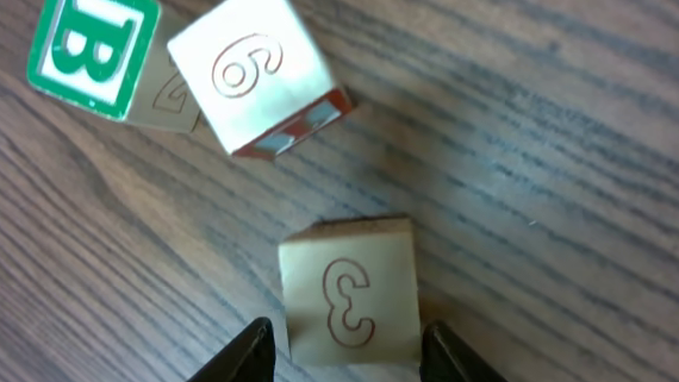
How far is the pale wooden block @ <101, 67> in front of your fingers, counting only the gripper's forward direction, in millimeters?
About 23 mm.
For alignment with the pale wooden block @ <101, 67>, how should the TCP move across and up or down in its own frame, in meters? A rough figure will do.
Left: 0.06 m and up: 0.06 m.
